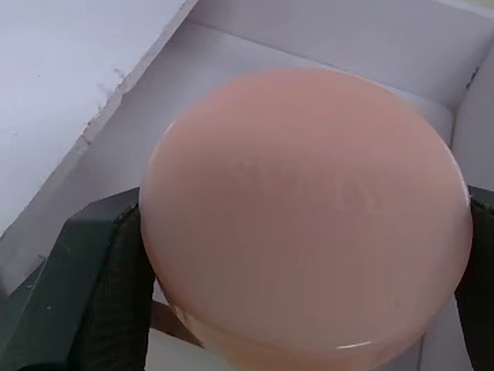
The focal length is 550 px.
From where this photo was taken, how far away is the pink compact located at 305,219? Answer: approximately 0.086 m
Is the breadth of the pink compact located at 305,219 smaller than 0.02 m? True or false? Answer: false
